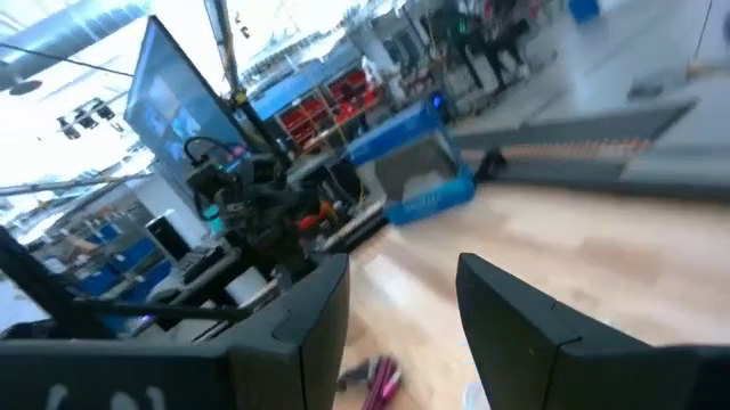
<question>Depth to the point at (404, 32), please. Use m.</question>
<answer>4.651 meters.</answer>
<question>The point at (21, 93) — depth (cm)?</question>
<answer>383.4 centimeters.</answer>
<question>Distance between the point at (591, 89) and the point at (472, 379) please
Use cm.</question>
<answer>370.2 centimeters.</answer>
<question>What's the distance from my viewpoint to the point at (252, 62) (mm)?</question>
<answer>4357 millimeters.</answer>
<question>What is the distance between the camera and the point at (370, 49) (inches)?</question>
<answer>183.8 inches.</answer>
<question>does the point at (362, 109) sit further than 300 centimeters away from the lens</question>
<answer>Yes.</answer>
